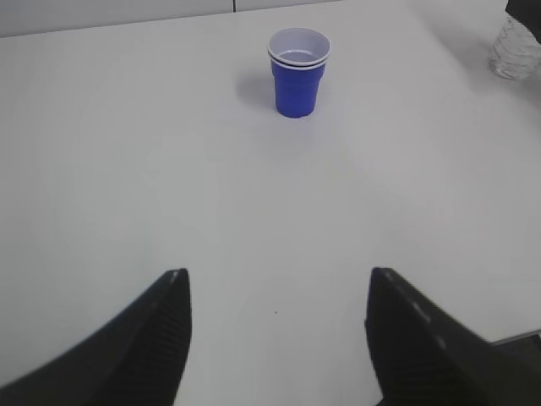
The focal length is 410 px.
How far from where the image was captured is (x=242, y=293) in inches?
14.83

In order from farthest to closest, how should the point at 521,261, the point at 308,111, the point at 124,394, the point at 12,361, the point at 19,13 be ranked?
the point at 19,13 > the point at 308,111 > the point at 521,261 > the point at 12,361 > the point at 124,394

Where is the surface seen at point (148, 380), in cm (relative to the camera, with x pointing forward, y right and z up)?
(8.6, -2.5, -3.9)

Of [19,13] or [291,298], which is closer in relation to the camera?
[291,298]

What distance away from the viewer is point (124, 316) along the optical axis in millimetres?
90

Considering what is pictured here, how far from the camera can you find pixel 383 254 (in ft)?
1.324

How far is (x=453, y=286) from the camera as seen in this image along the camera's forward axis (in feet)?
1.258

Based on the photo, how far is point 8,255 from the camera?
39.7 cm

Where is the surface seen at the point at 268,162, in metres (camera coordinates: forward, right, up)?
(0.476, -0.003, 0.030)

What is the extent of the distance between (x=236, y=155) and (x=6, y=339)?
278 millimetres

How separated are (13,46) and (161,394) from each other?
2.214 feet

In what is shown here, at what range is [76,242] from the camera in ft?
1.337

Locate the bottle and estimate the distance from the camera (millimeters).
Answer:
(513, 53), 549 millimeters

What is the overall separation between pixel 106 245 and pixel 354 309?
242 mm

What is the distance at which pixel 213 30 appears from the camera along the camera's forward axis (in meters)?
0.644

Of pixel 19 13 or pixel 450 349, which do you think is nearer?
pixel 450 349

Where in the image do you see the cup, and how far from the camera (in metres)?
(298,72), 0.458 metres

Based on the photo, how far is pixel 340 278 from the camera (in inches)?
15.22
